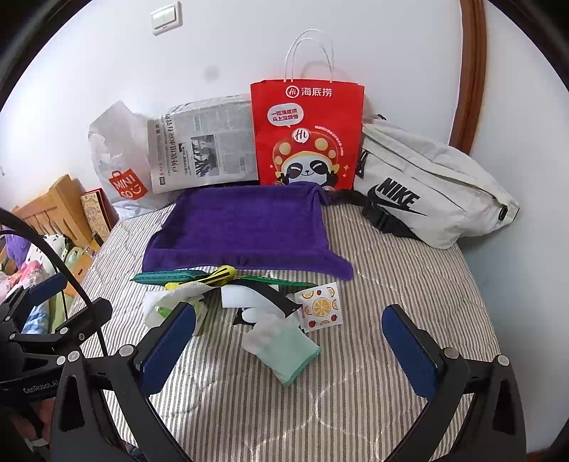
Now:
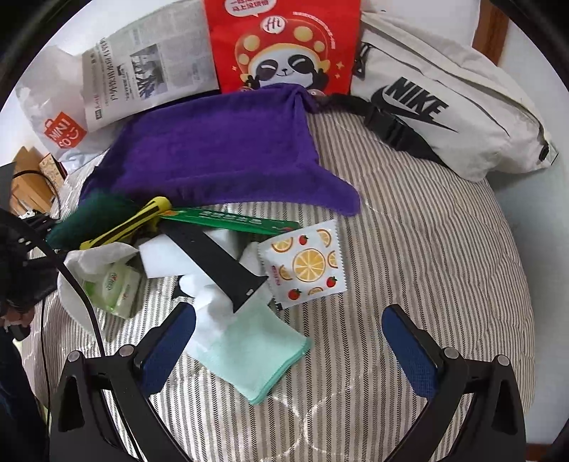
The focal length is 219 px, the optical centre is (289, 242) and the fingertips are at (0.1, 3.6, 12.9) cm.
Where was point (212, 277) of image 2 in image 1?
[273, 306]
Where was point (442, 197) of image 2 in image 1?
[413, 264]
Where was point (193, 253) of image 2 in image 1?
[261, 291]
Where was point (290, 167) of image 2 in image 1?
[310, 250]
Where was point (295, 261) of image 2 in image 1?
[314, 304]
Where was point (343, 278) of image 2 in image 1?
[341, 316]
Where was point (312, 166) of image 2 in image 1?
[324, 251]
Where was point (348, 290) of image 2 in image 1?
[344, 323]
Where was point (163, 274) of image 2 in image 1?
[235, 306]
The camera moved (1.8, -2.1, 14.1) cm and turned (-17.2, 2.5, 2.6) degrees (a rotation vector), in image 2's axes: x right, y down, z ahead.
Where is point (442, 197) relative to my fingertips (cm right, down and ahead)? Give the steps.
In image 1: (413, 264)
Lens distortion: too large to triangulate
Depth by eye ≈ 23.7 cm
Right of the camera ≈ 20.6 cm
Down from the camera ≈ -6.0 cm
From the fingertips = (right, down, depth) - fingertips = (20.6, -6.0, 23.7) - (0.1, 3.6, 12.9) = (20.5, -9.6, 10.8) cm
Is that point where the fingertips would close? no
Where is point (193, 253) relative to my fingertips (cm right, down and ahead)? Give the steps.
In image 1: (261, 291)
Lens distortion: too large to triangulate
Depth by eye ≈ 13.7 cm
Right of the camera ≈ -6.4 cm
Down from the camera ≈ 0.8 cm
From the fingertips = (right, down, depth) - fingertips = (-6.4, 0.8, 13.7) - (0.1, 3.6, 12.9) = (-6.5, -2.8, 0.8) cm
Is that point where the fingertips would close? no
